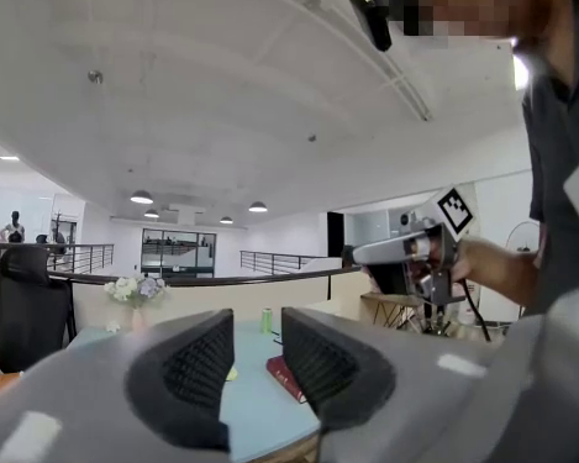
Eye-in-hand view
How far is the surface at (206, 167) from me, looking through this camera? Around 14.0 feet
Estimate the distance from the camera to the surface at (233, 266). Around 23.4 feet
How far is the surface at (96, 131) from where the picture was taken? Around 6.8 feet
The surface at (343, 358) — depth? Around 0.2 feet
Range to the surface at (217, 79)? Around 6.6 feet
